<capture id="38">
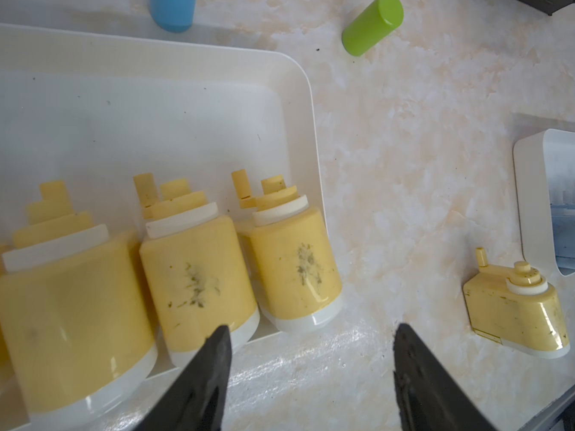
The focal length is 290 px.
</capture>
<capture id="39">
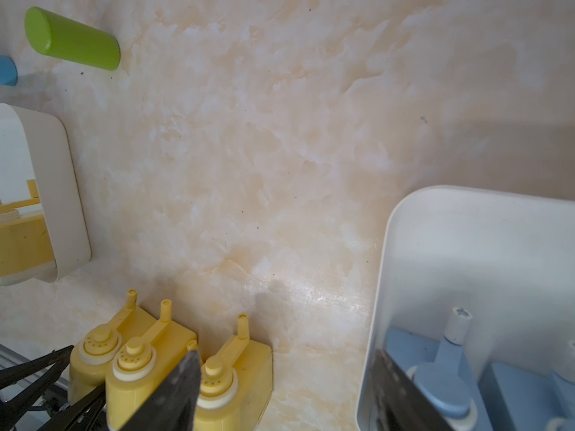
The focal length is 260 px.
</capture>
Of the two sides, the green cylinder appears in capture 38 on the right.
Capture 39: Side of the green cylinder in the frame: left.
